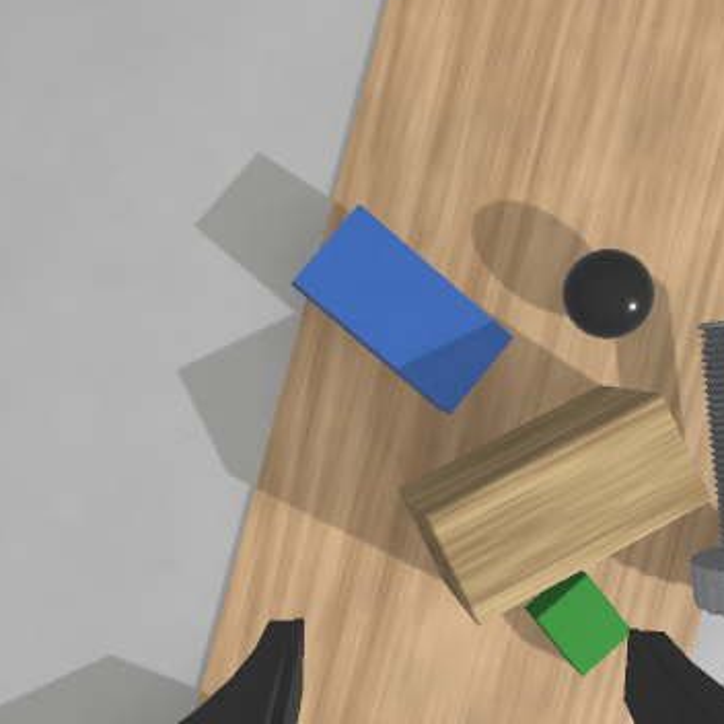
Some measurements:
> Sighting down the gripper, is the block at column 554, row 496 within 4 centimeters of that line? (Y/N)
N
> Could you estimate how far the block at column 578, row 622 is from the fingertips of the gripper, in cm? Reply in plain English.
It measures 33.8 centimeters.
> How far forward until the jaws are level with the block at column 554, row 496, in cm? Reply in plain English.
Still 25.6 centimeters.
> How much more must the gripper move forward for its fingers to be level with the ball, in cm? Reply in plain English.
Estimated 30.2 centimeters.
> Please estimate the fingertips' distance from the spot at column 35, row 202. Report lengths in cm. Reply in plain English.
I'd put it at 35.5 centimeters.
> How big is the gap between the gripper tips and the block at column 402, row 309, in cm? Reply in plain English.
29.9 centimeters, roughly.
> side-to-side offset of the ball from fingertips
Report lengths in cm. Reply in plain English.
Around 8.3 centimeters right.
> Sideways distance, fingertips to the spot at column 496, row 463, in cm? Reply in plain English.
3.5 centimeters right, more or less.
